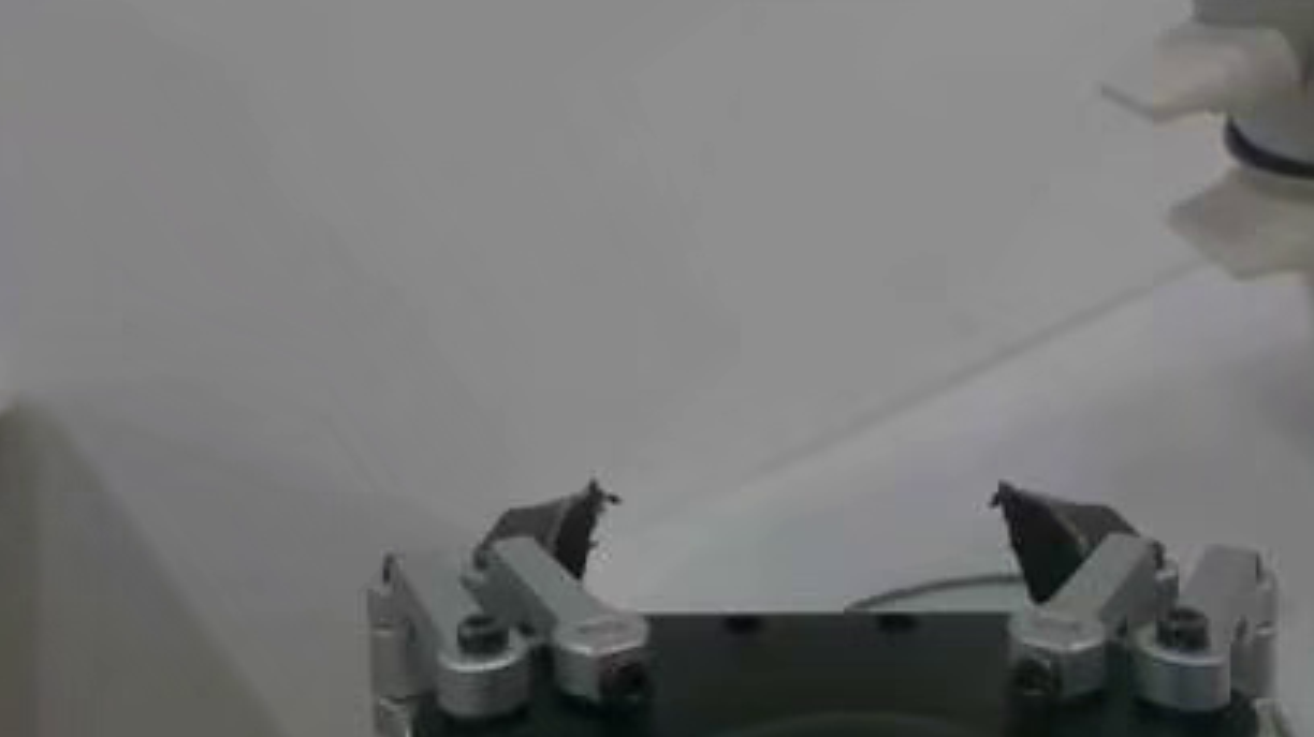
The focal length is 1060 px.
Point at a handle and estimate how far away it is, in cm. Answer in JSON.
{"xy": [1215, 69], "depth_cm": 33.0}
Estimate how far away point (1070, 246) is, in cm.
66.4
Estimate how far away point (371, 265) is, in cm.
64.4
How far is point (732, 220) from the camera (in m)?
0.649
